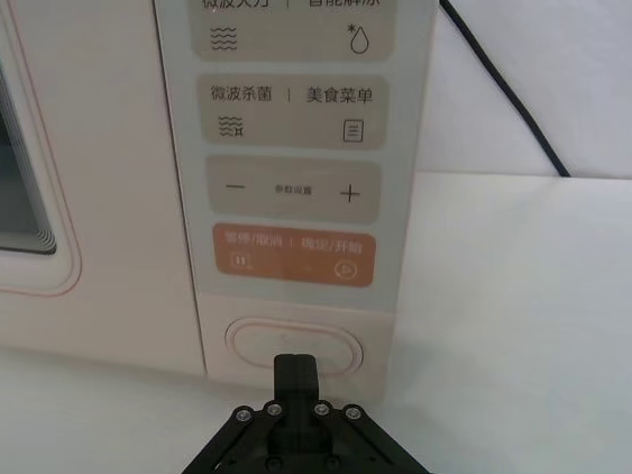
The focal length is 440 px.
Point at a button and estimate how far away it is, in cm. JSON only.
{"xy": [256, 339], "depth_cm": 18.8}
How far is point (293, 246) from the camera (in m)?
0.160
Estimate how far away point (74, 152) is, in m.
0.162
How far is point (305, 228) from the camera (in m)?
0.155
